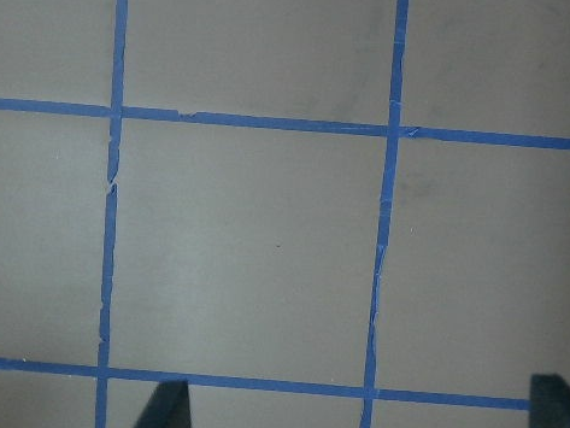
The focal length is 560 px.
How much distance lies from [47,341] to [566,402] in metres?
0.490

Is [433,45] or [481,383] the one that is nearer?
[433,45]

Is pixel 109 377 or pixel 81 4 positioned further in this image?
pixel 109 377

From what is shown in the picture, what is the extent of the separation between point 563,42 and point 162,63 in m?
0.346

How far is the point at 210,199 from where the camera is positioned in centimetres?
49.8

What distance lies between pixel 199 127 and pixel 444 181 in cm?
21.9

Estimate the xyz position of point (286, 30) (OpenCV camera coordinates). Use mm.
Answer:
(1, -158, 476)

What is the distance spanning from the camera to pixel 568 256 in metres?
0.484

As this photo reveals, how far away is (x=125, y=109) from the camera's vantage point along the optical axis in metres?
0.493

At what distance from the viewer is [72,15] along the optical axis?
0.486 meters

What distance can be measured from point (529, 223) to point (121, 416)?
1.334 ft

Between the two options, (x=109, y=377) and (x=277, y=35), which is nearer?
(x=277, y=35)

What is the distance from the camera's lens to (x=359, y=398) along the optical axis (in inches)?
20.12

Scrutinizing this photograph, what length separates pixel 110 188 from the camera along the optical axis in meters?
0.502

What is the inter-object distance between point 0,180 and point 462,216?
0.409m

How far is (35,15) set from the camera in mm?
488

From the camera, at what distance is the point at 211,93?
48.7cm

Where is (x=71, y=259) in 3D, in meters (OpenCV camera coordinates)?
(-0.190, 0.041, 0.512)

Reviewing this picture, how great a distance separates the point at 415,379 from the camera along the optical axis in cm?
50.6

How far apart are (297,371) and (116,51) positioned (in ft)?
1.066

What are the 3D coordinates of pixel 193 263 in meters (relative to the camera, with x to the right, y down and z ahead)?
(-0.081, 0.044, 0.506)
